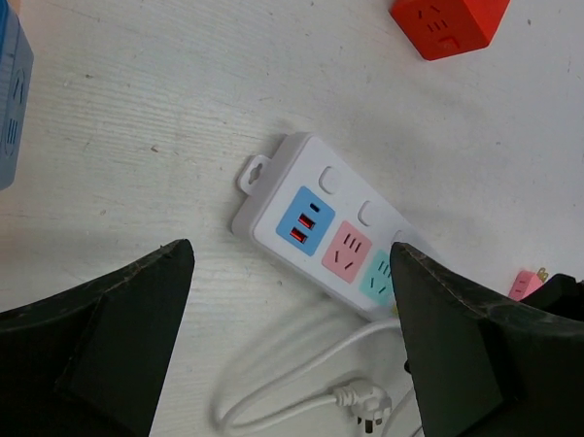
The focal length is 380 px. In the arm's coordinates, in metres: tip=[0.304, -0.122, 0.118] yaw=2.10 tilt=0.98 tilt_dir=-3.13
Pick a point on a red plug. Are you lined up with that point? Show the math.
Red plug: at (450, 12)
Where the gripper would land if lowered straight down: (196, 224)
Offset right in the image ≈ 0.167 m
Offset up in the image ≈ 0.148 m
Image right, in the arm's axes = (cos(yaw), sin(yaw)) = (cos(2.10), sin(2.10)) = (-0.505, 0.863)
Image up, in the arm's axes = (-sin(yaw), cos(yaw)) = (-0.863, -0.505)
Move = offset right × image right + offset up × image up = 0.167 × (-0.505, 0.863) + 0.148 × (-0.863, -0.505) = (-0.212, 0.069) m
Target = tip + move = (0.304, -0.122) + (-0.212, 0.069) = (0.092, -0.053) m
Distance to move = √((-0.212)² + 0.069²) = 0.223 m
Lined up (within 0.02 m)? 0.223 ≥ 0.02, so no
